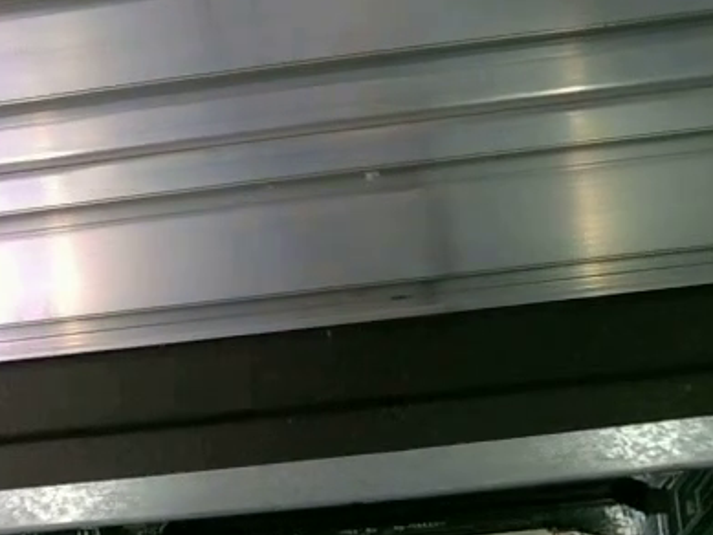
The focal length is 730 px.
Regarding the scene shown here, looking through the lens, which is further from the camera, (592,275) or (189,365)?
(592,275)

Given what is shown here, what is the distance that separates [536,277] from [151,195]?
0.459 feet

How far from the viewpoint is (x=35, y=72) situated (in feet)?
0.844

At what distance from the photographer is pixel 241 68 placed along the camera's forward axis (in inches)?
10.23

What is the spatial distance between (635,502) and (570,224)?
9.6cm

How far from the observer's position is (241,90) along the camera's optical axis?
261 millimetres

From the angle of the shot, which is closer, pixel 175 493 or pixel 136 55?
pixel 175 493

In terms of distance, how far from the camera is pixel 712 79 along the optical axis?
0.266 m

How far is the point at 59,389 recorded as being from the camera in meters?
0.073

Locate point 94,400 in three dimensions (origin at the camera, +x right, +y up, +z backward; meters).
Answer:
(-0.027, -0.014, -0.073)

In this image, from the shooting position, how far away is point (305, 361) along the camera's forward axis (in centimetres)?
7.5

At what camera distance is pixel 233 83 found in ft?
0.854

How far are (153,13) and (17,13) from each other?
0.050 meters

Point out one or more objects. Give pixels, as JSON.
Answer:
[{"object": "case wall", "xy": [257, 403]}]

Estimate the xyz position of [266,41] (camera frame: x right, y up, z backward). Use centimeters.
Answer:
(-3.2, 8.0, -26.0)

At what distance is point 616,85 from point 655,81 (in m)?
0.013

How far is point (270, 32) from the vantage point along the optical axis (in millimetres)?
261
